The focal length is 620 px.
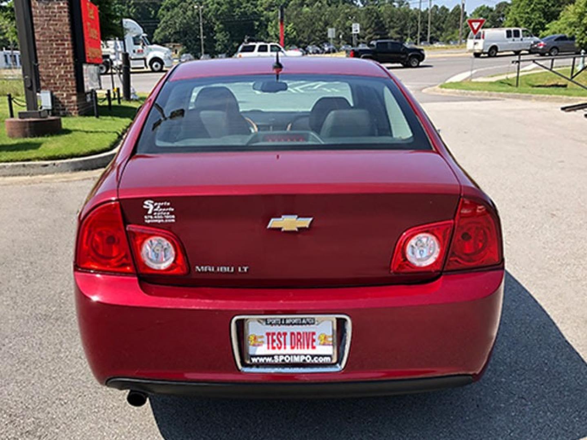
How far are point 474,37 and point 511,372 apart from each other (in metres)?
36.4

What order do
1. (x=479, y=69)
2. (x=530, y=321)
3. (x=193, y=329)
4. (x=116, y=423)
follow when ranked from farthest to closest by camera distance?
(x=479, y=69)
(x=530, y=321)
(x=116, y=423)
(x=193, y=329)

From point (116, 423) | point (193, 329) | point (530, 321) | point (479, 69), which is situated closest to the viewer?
point (193, 329)

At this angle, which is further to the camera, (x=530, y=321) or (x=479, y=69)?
(x=479, y=69)

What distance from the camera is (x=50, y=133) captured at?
10.3 m

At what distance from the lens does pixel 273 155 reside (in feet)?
8.89

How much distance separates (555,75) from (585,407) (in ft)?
87.8

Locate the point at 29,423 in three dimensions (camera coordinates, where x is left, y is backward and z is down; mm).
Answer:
(1210, -2855, 934)

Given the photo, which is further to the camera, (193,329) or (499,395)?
(499,395)

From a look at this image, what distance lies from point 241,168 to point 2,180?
667 centimetres

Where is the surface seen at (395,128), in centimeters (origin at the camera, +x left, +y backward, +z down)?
(-52, -318, -47)

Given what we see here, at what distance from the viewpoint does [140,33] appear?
42.4m

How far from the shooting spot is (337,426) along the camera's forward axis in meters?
2.83

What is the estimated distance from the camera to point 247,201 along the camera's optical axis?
231 centimetres

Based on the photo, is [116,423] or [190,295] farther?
[116,423]

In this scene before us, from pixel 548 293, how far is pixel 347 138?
222 cm

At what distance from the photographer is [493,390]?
311cm

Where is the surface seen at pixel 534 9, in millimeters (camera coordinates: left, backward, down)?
(-25362, -65312, -22085)

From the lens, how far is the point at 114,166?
275cm

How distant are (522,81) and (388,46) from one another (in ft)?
56.2

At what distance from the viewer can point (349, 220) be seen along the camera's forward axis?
2.34m

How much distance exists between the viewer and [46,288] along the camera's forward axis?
4.48 meters

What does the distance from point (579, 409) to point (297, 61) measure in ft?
8.25
